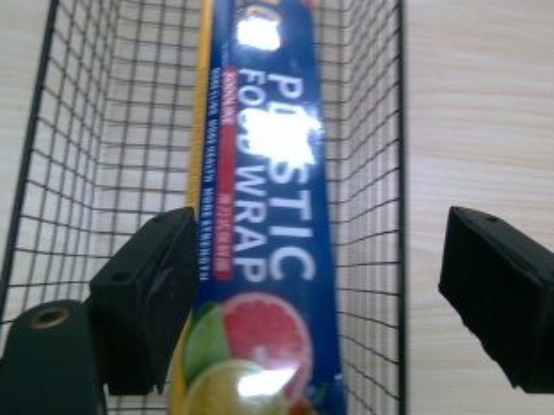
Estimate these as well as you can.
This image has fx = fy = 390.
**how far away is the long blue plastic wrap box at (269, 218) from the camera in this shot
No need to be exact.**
approx. 13 centimeters

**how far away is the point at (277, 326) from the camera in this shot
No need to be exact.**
approx. 12 centimeters

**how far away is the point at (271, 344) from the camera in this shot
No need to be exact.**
approx. 11 centimeters

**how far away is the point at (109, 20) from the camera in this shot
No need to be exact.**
approx. 23 centimeters

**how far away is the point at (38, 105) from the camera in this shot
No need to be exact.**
approx. 15 centimeters

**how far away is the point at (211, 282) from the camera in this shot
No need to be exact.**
approx. 12 centimeters

